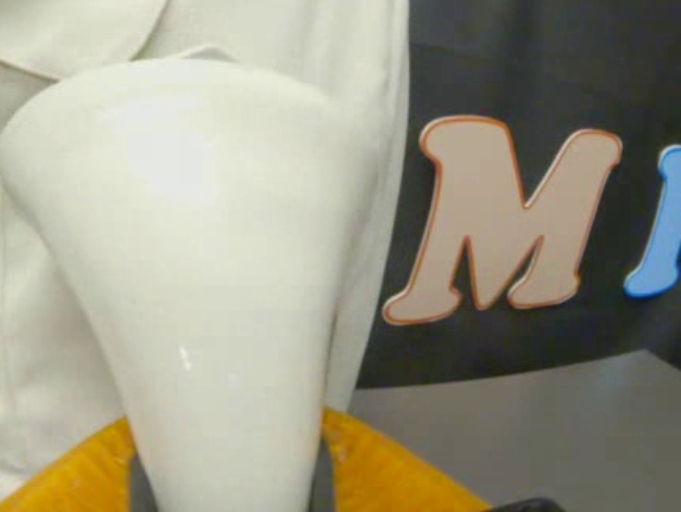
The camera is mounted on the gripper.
- nearer to lens (the spot at (419, 0) / the spot at (592, 490)): the spot at (592, 490)
- nearer to lens (the spot at (159, 493) / the spot at (571, 408)): the spot at (159, 493)
- nearer to lens (the spot at (544, 422) / the spot at (595, 328)): the spot at (544, 422)
- estimated depth of the spot at (101, 29): 4.8 in
- straight-line distance the spot at (592, 490) to the spot at (101, 29): 19.7 in
- 3D distance between the spot at (419, 0) and the spot at (544, 422): 21.5 in
- dist the spot at (159, 493) to the spot at (571, 408): 20.3 in
